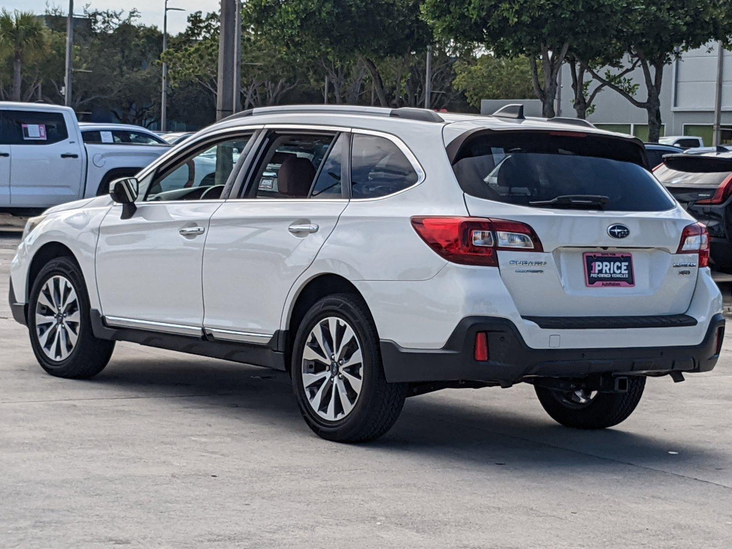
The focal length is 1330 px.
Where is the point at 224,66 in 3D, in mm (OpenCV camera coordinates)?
(-2097, -3074, 19641)

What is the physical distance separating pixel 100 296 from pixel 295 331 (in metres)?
1.75

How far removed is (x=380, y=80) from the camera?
145ft

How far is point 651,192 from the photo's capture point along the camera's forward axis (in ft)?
22.5

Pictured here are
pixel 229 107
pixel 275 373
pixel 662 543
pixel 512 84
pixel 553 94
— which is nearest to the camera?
pixel 662 543

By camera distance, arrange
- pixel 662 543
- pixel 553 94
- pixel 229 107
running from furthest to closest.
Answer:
pixel 553 94, pixel 229 107, pixel 662 543

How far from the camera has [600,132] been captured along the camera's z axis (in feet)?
22.4

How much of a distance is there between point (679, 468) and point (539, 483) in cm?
88

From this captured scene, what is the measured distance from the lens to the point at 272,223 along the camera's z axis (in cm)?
707

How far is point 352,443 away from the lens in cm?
671

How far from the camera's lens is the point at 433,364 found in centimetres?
626

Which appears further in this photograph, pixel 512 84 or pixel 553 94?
pixel 512 84

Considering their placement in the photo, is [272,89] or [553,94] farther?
[272,89]

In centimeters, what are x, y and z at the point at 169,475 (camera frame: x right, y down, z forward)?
(-87, 89, 587)

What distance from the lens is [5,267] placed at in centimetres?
1617

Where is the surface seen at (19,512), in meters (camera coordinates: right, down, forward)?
(-1.34, 0.92, 5.15)

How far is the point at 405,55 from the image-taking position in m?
43.6

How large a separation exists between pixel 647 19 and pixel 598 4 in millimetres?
2115

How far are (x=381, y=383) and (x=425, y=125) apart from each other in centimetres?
133

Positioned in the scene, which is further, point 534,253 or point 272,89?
point 272,89

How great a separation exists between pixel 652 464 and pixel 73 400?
10.9 ft

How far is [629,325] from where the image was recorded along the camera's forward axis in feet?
21.1

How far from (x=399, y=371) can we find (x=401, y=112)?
1.49 meters
